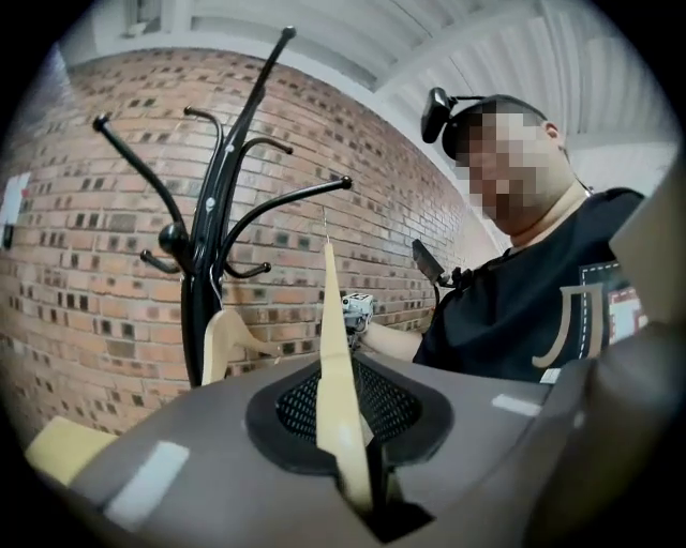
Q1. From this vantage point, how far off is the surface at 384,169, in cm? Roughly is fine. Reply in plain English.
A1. The z-distance from the camera to the surface at 384,169 is 78 centimeters.

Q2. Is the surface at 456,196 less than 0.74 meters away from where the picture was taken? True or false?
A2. false

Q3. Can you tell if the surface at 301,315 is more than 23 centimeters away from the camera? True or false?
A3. true

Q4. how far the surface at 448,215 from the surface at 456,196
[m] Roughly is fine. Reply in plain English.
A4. Measured point to point, the surface at 448,215 and the surface at 456,196 are 0.45 meters apart.

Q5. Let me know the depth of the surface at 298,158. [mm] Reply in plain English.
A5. Relative to the camera, the surface at 298,158 sits at a depth of 520 millimeters.

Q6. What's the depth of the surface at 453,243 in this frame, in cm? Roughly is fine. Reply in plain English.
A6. Along the camera's viewing axis, the surface at 453,243 is 129 centimeters out.

